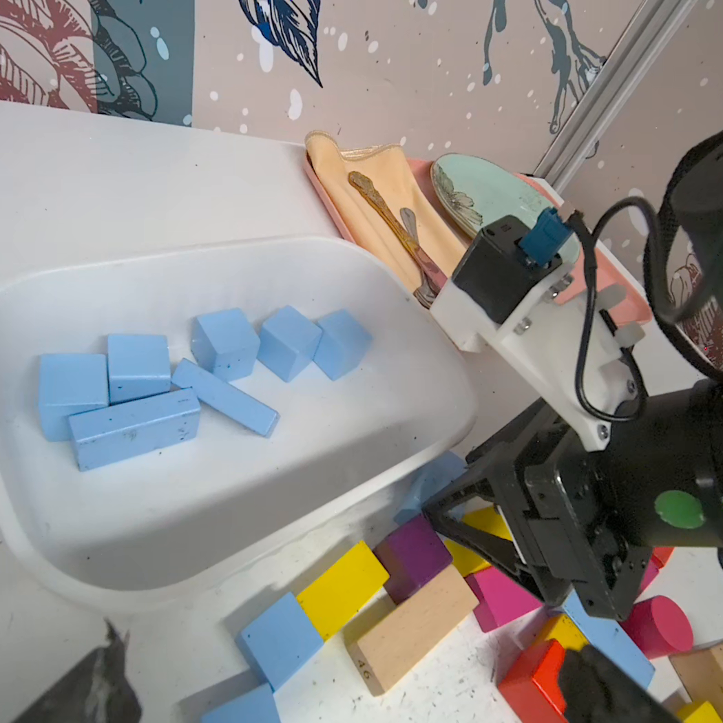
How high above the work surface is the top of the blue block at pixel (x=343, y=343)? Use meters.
0.031
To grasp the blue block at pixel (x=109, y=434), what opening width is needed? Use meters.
0.028
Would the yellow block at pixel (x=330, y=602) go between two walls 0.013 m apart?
no
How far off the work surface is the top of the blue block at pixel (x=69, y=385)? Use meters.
0.032
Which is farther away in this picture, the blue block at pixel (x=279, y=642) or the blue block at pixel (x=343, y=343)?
blue block at pixel (x=343, y=343)
